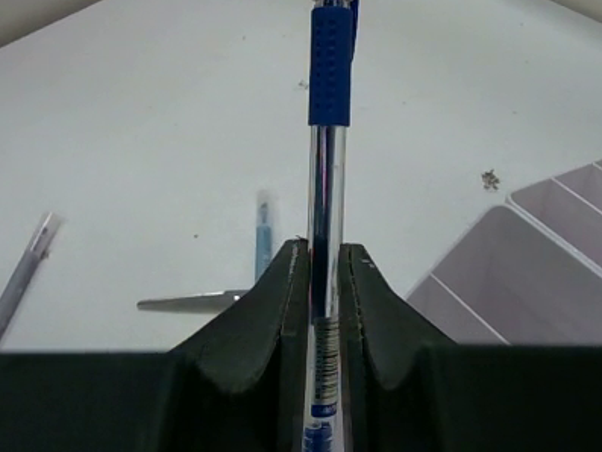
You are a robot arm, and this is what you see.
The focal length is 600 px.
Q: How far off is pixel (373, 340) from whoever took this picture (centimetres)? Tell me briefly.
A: Roughly 8.5 centimeters.
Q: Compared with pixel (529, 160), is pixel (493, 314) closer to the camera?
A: yes
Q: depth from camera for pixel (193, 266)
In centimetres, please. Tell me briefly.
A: Around 45.0 centimeters.
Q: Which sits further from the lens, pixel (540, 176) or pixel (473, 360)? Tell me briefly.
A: Pixel (540, 176).
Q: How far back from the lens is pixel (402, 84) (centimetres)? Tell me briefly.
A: It's about 55.9 centimeters away.
